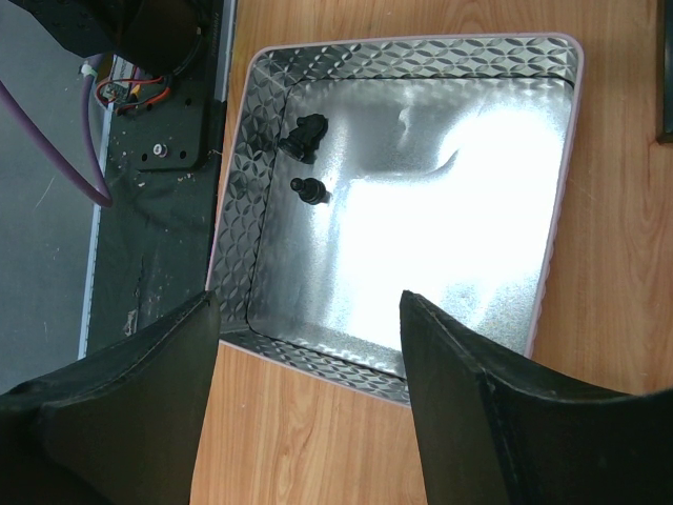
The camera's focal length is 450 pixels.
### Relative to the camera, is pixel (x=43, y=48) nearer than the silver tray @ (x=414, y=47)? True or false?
false

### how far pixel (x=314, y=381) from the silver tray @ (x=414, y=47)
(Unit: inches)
Approximately 7.8 inches.

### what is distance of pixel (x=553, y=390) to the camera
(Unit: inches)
2.8 inches from the camera.

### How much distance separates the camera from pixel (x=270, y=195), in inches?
Estimated at 11.7 inches.

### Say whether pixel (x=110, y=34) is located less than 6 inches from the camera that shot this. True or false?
false

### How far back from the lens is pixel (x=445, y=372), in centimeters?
About 9.7 centimeters from the camera.

